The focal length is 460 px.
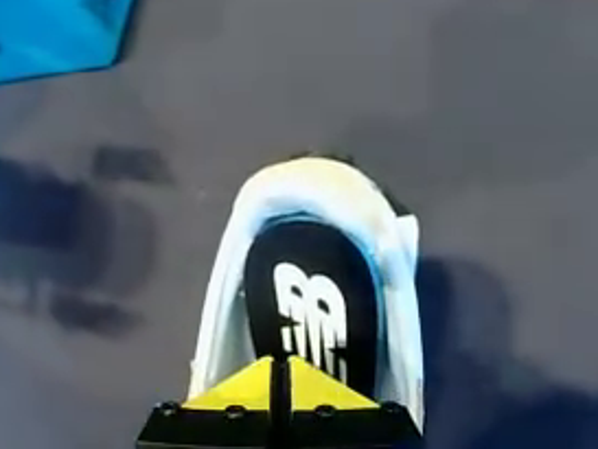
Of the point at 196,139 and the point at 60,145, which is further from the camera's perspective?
the point at 60,145

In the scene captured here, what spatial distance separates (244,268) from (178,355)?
0.12 m

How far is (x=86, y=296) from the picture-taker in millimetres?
291

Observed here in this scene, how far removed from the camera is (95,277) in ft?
0.96

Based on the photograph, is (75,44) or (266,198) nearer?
(266,198)

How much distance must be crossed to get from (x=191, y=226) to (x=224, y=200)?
2.7 cm

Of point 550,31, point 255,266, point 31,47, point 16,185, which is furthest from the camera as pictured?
point 16,185

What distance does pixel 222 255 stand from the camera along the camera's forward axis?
18.7cm

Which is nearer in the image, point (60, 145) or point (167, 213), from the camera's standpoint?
point (167, 213)

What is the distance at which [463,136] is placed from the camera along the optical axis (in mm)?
261

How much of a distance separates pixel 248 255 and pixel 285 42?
17.4cm

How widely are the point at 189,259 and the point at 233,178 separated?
0.06 m

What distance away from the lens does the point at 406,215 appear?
25.8 cm

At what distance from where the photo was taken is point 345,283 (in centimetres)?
17.7

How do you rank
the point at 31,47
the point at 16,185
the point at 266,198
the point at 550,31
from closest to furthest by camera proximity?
the point at 266,198 < the point at 550,31 < the point at 31,47 < the point at 16,185

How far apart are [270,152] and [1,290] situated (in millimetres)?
239

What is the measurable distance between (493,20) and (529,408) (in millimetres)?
245

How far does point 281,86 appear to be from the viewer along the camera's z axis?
0.946 ft

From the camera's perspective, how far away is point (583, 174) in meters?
0.24

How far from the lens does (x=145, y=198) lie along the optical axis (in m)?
0.29

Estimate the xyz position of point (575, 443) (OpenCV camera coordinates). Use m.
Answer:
(0.164, 0.133, 0.217)

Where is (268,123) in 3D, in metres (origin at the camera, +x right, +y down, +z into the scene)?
(-0.019, -0.063, 0.286)

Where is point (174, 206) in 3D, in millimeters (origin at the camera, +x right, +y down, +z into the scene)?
(-80, -11, 289)
